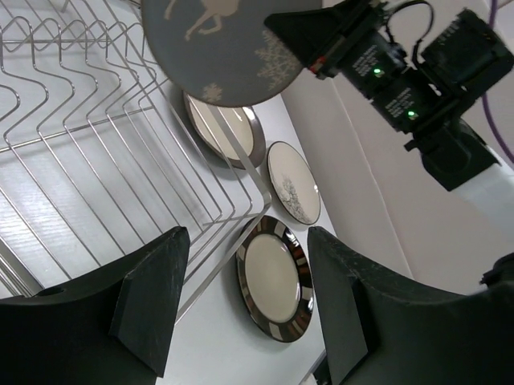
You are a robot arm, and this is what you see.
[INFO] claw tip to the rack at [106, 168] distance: 299 mm
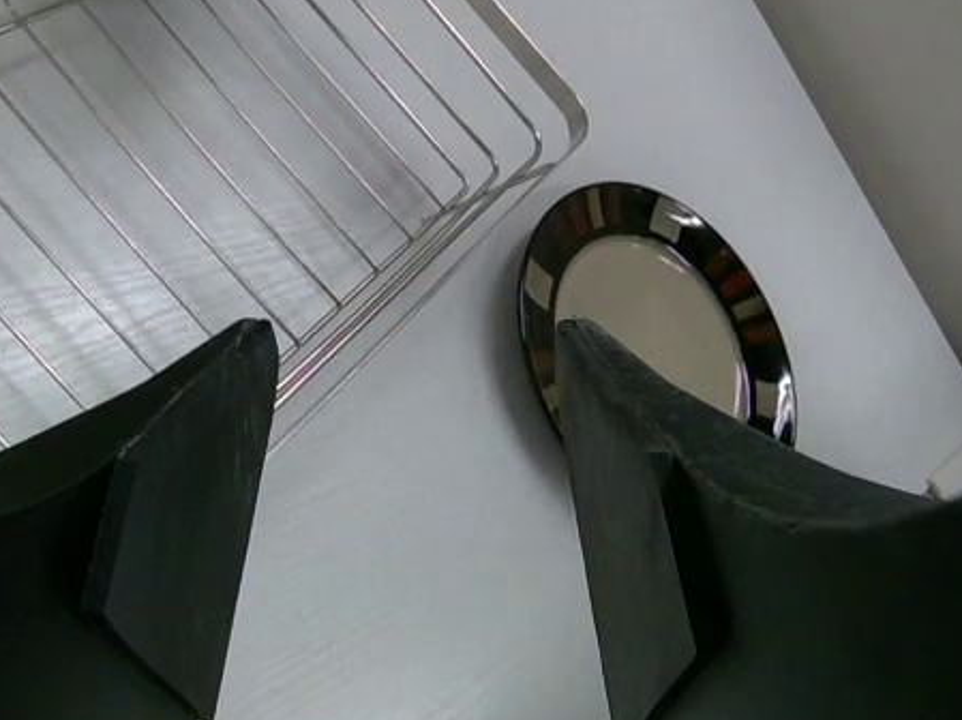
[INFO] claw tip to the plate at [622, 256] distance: 409 mm
